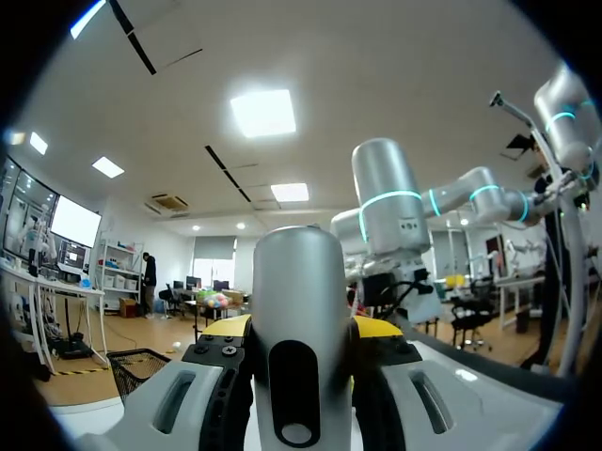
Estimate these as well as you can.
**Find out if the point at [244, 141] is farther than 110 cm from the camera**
yes

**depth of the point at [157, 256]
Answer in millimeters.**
4247 mm

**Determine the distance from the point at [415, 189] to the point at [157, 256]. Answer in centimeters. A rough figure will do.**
579 cm

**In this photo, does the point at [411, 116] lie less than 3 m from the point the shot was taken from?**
yes

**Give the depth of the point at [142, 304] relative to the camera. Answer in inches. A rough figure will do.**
129 in

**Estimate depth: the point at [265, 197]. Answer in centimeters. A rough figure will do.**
368 cm

